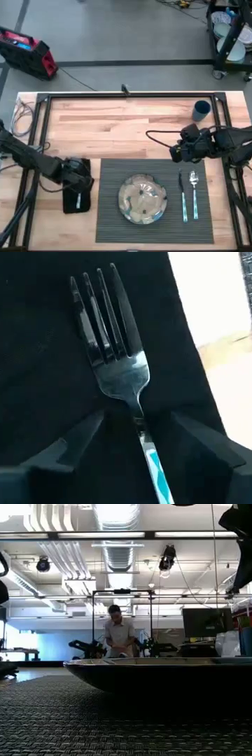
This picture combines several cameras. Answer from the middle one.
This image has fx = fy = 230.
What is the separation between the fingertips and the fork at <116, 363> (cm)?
That's about 3.1cm.
